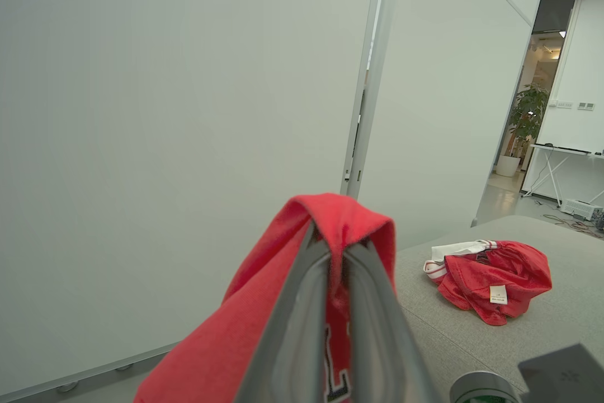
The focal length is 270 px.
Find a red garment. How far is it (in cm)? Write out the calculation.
Position in the image: (510, 265)
Edges: (446, 298), (548, 268)
Apparent size = √((548 − 446)² + (298 − 268)²) = 106 px
Real size ≈ 17.3 cm
Depth = focal length × real size / apparent size = 270 × 17.3 / 106 = 44.1 cm
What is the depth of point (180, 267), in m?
0.587
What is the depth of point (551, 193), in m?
3.423
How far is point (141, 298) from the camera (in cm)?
55.3
